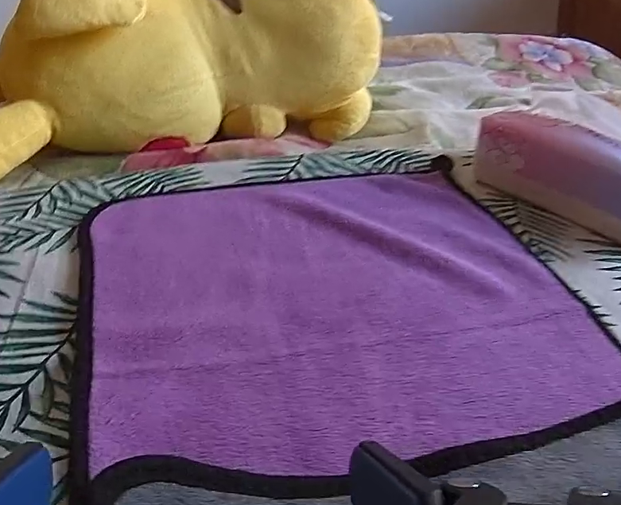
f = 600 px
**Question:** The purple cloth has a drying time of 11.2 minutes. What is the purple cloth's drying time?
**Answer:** 11.2 minutes

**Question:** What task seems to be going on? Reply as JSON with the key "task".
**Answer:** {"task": "handling a cloth, possibly folding or spreading it"}

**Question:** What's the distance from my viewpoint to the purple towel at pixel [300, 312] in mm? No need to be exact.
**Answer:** Approx. 306 millimetres

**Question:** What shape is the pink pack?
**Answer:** Rectangular, box-like

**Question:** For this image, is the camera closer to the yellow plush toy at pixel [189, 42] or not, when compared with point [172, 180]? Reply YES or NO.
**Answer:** NO

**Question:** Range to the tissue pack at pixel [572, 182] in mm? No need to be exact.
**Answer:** Approx. 422 millimetres

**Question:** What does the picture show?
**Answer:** A purple cloth with black edging lies spread on a leaf-patterned cover, with a yellow plush toy behind it and a pink pack to the right.

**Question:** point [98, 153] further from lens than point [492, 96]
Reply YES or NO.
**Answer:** NO

